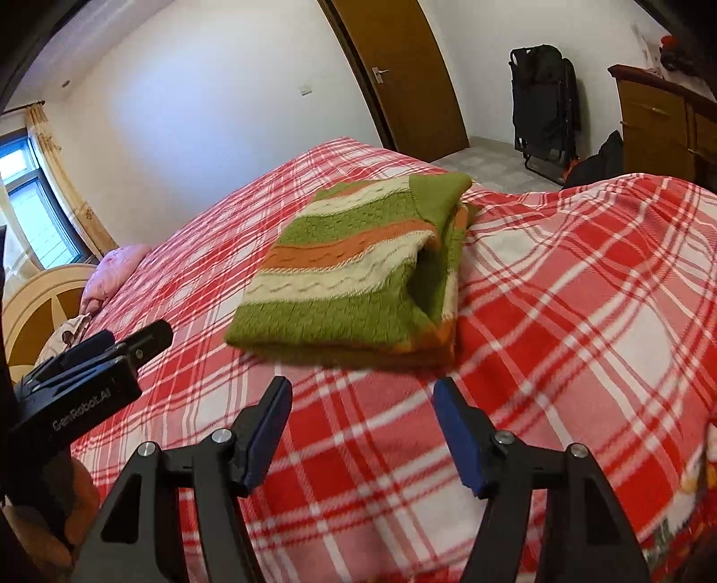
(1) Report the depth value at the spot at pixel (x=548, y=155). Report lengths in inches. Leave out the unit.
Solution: 49.1
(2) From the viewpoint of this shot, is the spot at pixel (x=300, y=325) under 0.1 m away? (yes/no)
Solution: No
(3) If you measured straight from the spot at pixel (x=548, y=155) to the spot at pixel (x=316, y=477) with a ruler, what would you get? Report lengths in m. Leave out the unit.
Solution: 1.957
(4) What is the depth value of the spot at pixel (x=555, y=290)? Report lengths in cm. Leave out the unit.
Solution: 16.5
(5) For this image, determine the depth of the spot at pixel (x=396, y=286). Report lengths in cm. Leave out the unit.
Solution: 17.0
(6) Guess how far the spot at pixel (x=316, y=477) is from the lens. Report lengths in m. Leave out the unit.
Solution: 0.156
